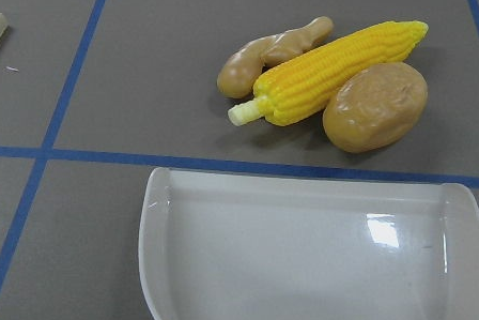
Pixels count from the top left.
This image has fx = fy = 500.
(1) If a sheet slid horizontally across the camera's lens and covered the corn cob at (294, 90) before the potato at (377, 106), which side did it come in from, left or right?
Solution: left
(2) To retreat from the potato, should a gripper at the image's centre head right or left in the picture?
Solution: left
(3) If the photo were a map with north at the top, would the potato be north of the ginger root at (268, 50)?
Solution: no
